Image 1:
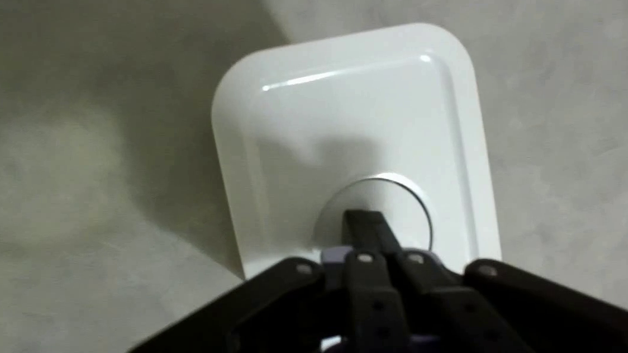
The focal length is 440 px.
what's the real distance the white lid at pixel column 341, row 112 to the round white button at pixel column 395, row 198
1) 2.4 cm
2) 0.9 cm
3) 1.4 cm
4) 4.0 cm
4
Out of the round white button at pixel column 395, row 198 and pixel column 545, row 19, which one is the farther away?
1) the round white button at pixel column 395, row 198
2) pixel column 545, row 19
2
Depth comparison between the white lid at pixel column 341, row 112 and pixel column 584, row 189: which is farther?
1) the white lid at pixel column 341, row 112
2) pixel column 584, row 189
2
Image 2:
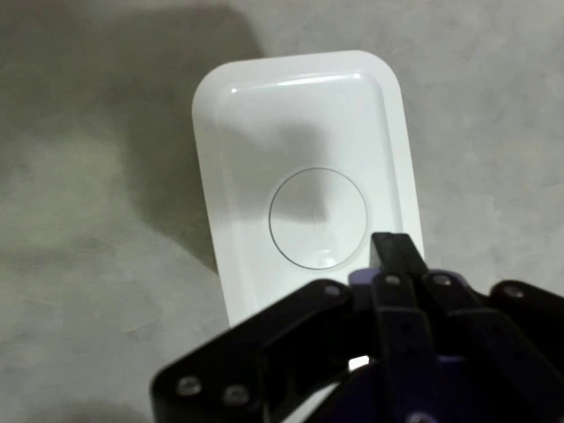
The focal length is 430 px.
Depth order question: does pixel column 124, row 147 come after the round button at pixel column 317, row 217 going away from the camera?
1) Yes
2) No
1
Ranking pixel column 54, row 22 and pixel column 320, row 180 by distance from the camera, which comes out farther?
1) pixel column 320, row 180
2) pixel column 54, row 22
2
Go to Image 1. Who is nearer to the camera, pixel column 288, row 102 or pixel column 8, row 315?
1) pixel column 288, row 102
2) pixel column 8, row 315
1
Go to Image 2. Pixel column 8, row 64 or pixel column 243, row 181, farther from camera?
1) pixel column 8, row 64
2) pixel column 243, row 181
1
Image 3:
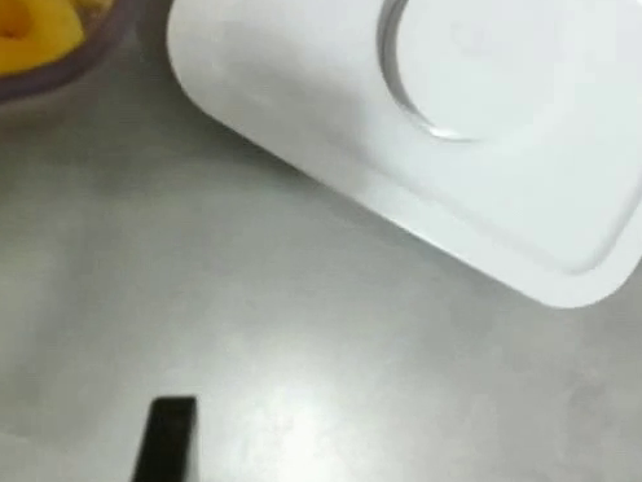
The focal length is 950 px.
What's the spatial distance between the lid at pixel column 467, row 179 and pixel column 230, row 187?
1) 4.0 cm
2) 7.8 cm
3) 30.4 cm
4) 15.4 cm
2
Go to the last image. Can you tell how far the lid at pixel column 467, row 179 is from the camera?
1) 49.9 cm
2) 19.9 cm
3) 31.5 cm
3
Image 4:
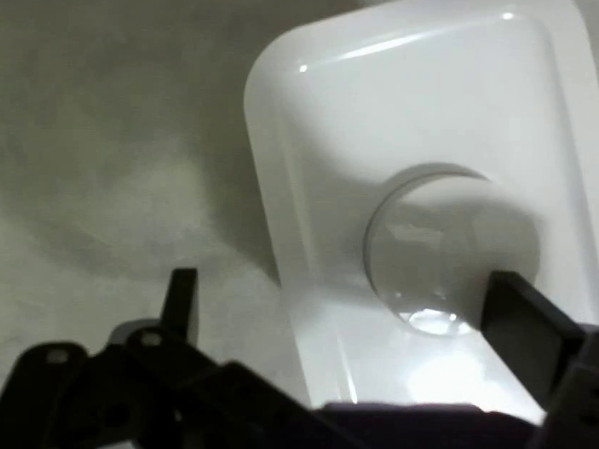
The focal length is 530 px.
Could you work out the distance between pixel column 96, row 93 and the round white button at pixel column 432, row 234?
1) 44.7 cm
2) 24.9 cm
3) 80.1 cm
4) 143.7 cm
2
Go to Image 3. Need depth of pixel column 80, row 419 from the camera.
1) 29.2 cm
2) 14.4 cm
1
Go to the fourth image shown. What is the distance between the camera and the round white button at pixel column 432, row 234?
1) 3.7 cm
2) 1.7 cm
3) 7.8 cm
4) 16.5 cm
4
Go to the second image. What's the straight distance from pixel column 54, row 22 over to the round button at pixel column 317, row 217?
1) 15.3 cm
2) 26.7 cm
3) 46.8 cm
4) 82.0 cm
2
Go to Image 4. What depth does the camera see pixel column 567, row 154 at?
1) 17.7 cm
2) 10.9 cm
1
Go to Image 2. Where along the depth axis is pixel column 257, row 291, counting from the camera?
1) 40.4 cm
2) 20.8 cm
2
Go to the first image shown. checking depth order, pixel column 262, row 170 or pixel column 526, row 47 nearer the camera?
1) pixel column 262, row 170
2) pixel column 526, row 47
1
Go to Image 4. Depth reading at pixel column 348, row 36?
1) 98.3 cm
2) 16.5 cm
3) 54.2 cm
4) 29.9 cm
2
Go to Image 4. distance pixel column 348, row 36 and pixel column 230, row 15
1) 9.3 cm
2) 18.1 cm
2
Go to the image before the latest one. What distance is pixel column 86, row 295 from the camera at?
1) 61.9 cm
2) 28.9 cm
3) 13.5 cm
2
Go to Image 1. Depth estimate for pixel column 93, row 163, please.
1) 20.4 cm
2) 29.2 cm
2
